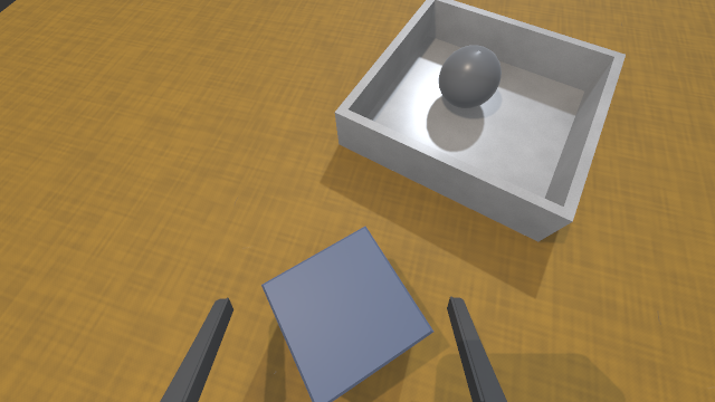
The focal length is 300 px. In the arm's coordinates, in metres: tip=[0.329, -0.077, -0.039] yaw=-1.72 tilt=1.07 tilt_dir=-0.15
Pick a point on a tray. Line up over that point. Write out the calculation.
Tray: pixel (497, 135)
Going straight down, the gripper lands at: (345, 312)
Error right in the picture ≈ 0.112 m
Error up in the picture ≈ 0.122 m
Picture right, in the arm's axes = (cos(yaw), sin(yaw)) = (cos(-1.72), sin(-1.72)) = (-0.149, -0.989)
Picture up, in the arm's axes = (-sin(yaw), cos(yaw)) = (0.989, -0.149)
Move = error right × picture right + error up × picture up = 0.112 × (-0.149, -0.989) + 0.122 × (0.989, -0.149) = (0.104, -0.129) m
Goal = tip + move = (0.329, -0.077) + (0.104, -0.129) = (0.433, -0.206) m
Distance to move = √(0.104² + (-0.129)²) = 0.166 m
Lined up before the move (within 0.02 m)? 0.166 ≥ 0.02, so no
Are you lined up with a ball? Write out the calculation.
Ball: pixel (469, 76)
Going straight down, the gripper lands at: (345, 312)
Error right in the picture ≈ 0.084 m
Error up in the picture ≈ 0.143 m
Picture right, in the arm's axes = (cos(yaw), sin(yaw)) = (cos(-1.72), sin(-1.72)) = (-0.149, -0.989)
Picture up, in the arm's axes = (-sin(yaw), cos(yaw)) = (0.989, -0.149)
Move = error right × picture right + error up × picture up = 0.084 × (-0.149, -0.989) + 0.143 × (0.989, -0.149) = (0.129, -0.104) m
Goal = tip + move = (0.329, -0.077) + (0.129, -0.104) = (0.458, -0.181) m
Distance to move = √(0.129² + (-0.104)²) = 0.166 m
Lined up (within 0.02 m)? 0.166 ≥ 0.02, so no
